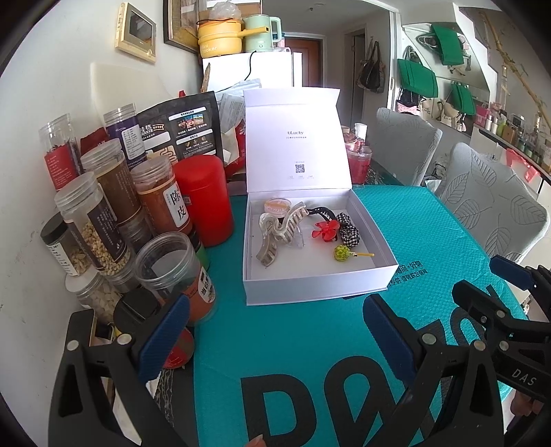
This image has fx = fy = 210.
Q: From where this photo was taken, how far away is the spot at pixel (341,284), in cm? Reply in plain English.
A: I'd say 27.6 cm.
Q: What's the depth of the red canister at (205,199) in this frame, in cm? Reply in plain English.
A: Its depth is about 32.4 cm.
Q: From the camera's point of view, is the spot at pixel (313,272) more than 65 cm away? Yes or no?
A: no
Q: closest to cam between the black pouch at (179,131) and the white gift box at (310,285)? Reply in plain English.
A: The white gift box is nearer the lens.
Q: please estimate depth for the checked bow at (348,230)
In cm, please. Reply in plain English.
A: Looks like 36.9 cm.
